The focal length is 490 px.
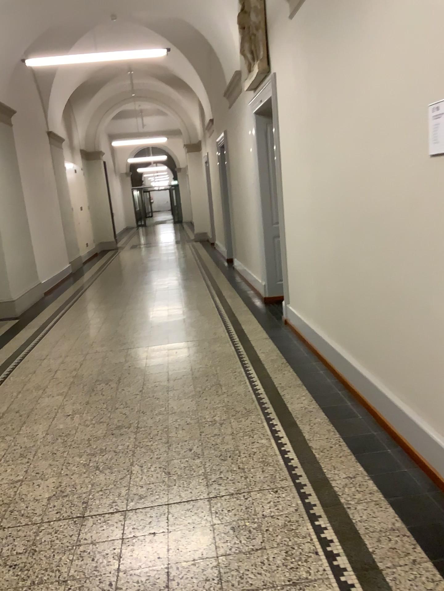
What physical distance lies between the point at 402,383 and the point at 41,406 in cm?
252

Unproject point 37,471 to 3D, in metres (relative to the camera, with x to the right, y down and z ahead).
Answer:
(-1.03, 1.02, 2.75)

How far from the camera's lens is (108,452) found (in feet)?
9.43

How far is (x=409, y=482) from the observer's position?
2.34 m

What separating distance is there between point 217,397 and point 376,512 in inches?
61.2

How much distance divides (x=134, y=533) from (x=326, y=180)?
2.69 m

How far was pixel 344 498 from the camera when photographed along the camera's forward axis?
2258mm

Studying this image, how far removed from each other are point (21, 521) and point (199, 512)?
846 millimetres

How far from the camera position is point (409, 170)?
2375 mm

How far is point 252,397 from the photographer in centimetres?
346

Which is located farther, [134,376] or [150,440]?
[134,376]

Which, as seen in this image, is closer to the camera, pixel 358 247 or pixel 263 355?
pixel 358 247

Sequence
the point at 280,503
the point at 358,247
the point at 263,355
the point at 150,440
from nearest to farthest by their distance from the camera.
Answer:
the point at 280,503 < the point at 150,440 < the point at 358,247 < the point at 263,355

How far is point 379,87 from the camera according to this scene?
260 cm

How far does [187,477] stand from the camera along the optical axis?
2549 mm

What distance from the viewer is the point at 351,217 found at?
3.24 meters

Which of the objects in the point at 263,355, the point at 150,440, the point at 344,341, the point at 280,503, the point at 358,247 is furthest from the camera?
the point at 263,355

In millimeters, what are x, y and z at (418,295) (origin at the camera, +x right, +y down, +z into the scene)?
(983, 32, 2451)

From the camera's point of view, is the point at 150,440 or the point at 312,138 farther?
the point at 312,138

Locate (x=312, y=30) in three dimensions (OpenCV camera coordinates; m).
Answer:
(0.67, -1.91, 3.62)

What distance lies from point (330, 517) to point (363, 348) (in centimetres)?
136

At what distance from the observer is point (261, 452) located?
273 cm

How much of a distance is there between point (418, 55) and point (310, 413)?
6.87 ft
